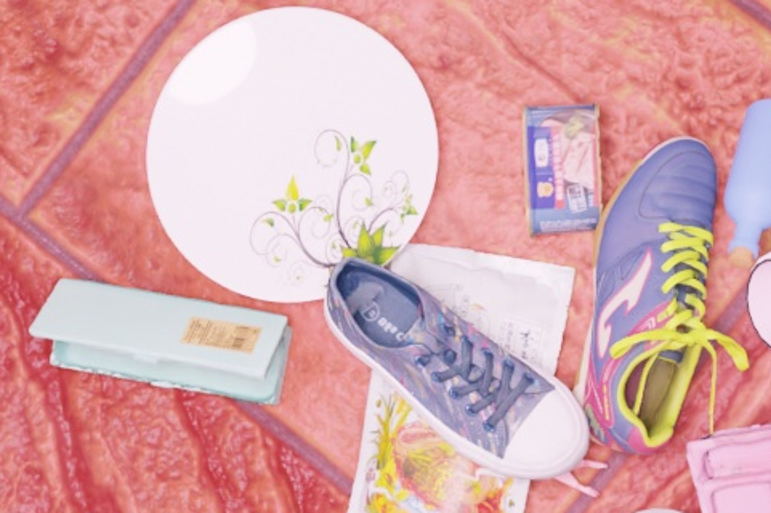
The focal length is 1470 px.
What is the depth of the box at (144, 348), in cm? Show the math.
Edge pixels: (33, 320), (286, 365)
True span ~ 19.8 cm
Apparent span = sqrt((286 - 33)**2 + (365 - 320)**2) = 257 px
Distance from the camera = focal length * true span / apparent span = 1470 * 19.8 / 257 = 113.3 cm
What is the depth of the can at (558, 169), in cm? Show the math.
Edge pixels: (560, 105), (565, 232)
True span ~ 9.7 cm
Apparent span = sqrt((565 - 560)**2 + (232 - 105)**2) = 127 px
Distance from the camera = focal length * true span / apparent span = 1470 * 9.7 / 127 = 112.3 cm
